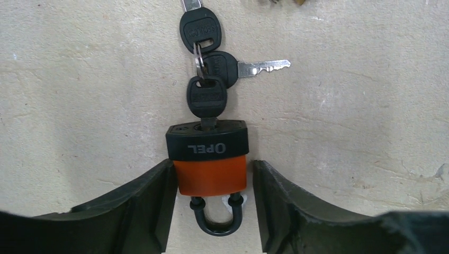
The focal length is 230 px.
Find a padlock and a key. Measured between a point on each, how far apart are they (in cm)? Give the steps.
Padlock: at (208, 153), depth ≈ 12.4 cm
Key: at (200, 27), depth ≈ 12.4 cm
Offset in the image plane ≈ 6.9 cm
Depth offset = 12.4 - 12.4 = 0.0 cm
Straight-line distance = √(offset in the image plane² + depth offset²) = √(6.9² + 0.0²) = 6.9 cm
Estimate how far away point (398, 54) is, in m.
0.134
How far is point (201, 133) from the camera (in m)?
0.125
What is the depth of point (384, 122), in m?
0.145
